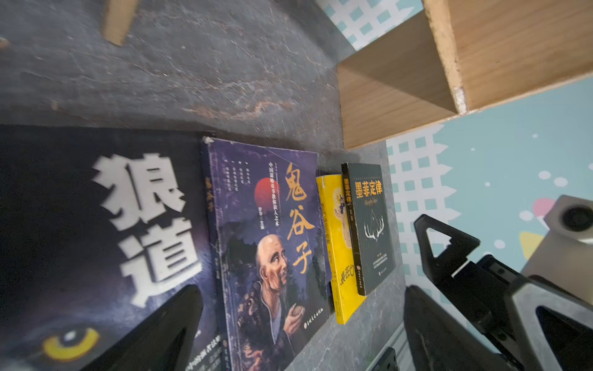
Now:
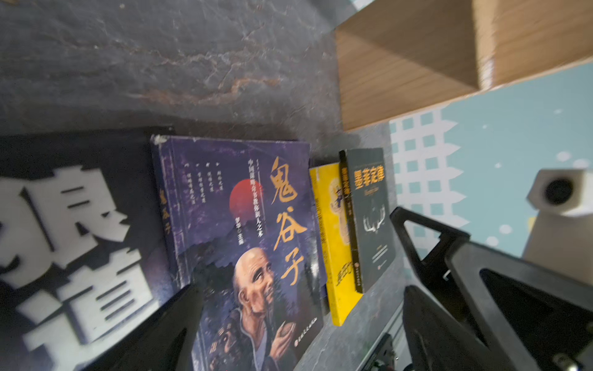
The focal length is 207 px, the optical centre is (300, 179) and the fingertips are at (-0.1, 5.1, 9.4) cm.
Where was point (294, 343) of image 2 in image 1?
[304, 325]
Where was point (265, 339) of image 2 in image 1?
[280, 314]
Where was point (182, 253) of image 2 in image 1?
[221, 226]
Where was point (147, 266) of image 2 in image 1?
[194, 234]
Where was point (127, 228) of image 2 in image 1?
[183, 202]
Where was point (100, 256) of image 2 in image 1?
[167, 219]
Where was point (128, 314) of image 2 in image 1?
[181, 268]
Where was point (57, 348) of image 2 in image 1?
[138, 280]
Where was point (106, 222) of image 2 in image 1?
[171, 195]
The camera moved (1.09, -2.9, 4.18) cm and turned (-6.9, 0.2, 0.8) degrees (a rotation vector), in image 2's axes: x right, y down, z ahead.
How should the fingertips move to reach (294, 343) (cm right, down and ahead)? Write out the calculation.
Match in image 1: (304, 325)
Lens distortion: small
With the camera's turn undone = (304, 325) rotated by (6.9, -0.2, -0.8) degrees = (305, 290)
Parallax in y = 290 - 343 = -53 px
Pixels from centre = 290 - 179 = 111 px
Depth = (focal length * move down - pixels from centre * move ahead) / parallax = (207 * (-2.9) - 111 * 4.18) / (-53) = (-600.3 - 463.98) / (-53) = -1064.28 / (-53) = 20.1 cm
Right of the camera: about -0.6 cm
Down from the camera: about 14.9 cm
Offset = (right, down, depth) - fingertips = (-0.6, 14.9, 20.1) - (-0.1, 5.1, 9.4) = (-0.5, 9.8, 10.7) cm
Would closing now pinch that exact spot? no
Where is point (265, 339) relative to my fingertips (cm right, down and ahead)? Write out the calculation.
Match in image 1: (280, 314)
Lens distortion: small
With the camera's turn undone = (280, 314) rotated by (6.9, -0.2, -0.8) degrees = (282, 281)
Parallax in y = 281 - 339 = -58 px
Pixels from centre = 281 - 179 = 102 px
Depth = (focal length * move down - pixels from centre * move ahead) / parallax = (207 * (-2.9) - 102 * 4.18) / (-58) = (-600.3 - 426.36) / (-58) = -1026.66 / (-58) = 17.7 cm
Right of the camera: about -3.0 cm
Down from the camera: about 12.7 cm
Offset = (right, down, depth) - fingertips = (-3.0, 12.7, 17.7) - (-0.1, 5.1, 9.4) = (-2.9, 7.6, 8.3) cm
Would closing now pinch that exact spot? no
